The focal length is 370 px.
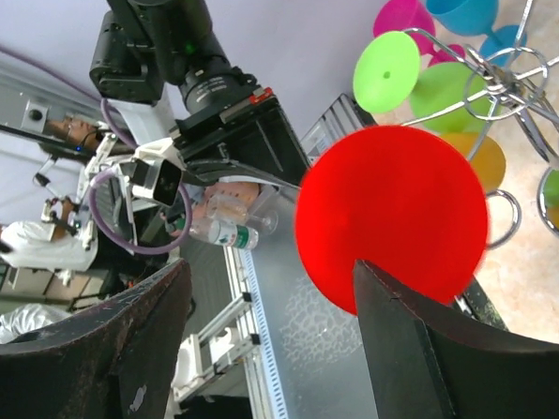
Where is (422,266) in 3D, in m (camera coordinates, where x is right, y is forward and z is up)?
(0.062, 0.159, -0.025)

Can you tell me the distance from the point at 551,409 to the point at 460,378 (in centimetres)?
1.7

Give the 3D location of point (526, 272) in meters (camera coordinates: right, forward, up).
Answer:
(0.345, 0.502, -0.088)

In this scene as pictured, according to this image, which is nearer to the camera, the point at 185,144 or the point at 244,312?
the point at 185,144

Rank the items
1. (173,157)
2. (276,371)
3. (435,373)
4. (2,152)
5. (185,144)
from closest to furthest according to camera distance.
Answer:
(435,373)
(185,144)
(173,157)
(276,371)
(2,152)

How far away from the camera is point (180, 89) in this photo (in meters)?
0.348

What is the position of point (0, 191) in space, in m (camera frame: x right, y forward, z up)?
(-2.437, 3.198, 0.155)

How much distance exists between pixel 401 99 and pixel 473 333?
291 mm

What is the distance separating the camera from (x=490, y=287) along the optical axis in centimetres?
53.6

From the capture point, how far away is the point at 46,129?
76.0 cm

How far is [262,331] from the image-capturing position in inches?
36.20

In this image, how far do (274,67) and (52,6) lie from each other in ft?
1.369

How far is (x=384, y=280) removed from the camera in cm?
11.5

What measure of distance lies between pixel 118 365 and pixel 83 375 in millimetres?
15

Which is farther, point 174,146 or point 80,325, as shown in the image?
point 174,146

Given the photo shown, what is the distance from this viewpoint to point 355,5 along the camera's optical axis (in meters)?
0.744

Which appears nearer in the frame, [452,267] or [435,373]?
[435,373]

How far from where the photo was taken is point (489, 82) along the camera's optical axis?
26.4 centimetres

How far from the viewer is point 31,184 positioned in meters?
3.261

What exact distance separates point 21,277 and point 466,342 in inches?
186.57

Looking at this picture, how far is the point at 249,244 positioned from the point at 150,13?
2.534 feet

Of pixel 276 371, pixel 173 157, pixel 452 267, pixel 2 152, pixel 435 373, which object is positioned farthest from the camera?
pixel 2 152

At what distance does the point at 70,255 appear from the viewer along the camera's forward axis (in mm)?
2567
